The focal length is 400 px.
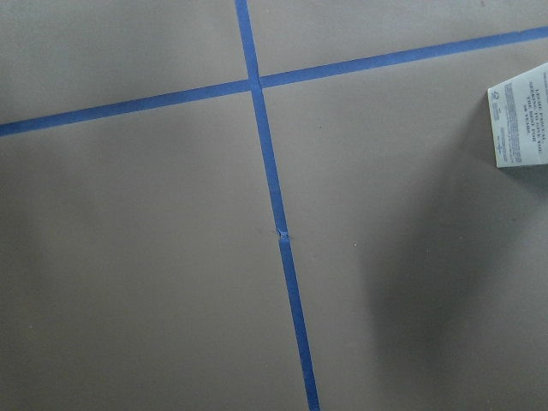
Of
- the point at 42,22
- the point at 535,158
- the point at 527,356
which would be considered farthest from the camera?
the point at 527,356

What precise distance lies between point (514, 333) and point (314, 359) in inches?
7.19

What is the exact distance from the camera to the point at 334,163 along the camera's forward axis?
34.6 cm

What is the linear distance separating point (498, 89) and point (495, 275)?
0.529 ft

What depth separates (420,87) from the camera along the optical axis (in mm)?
343

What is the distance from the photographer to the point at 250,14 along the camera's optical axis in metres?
0.34

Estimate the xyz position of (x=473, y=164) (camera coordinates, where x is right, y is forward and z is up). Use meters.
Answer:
(0.175, 0.349, 0.038)

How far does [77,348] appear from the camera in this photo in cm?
35.4

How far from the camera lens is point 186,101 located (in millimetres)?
340

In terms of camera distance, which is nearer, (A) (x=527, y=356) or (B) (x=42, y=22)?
(B) (x=42, y=22)

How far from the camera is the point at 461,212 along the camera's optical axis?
1.153ft

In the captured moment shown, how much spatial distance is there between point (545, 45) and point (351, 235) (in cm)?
23.5

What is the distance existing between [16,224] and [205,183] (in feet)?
0.55

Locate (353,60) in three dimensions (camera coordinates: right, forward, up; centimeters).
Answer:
(6.7, 34.0, 12.6)

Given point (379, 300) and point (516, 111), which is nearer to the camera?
point (516, 111)

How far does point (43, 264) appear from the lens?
13.69 inches

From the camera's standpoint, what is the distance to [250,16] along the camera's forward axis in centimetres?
33.6

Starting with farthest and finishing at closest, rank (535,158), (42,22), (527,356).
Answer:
(527,356) → (42,22) → (535,158)

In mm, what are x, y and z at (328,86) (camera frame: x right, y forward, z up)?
(46, 342, 104)

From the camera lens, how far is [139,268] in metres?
0.35

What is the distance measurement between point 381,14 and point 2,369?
1.494 ft

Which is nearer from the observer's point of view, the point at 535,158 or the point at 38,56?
the point at 535,158

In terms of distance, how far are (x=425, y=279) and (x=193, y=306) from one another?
20.7 cm
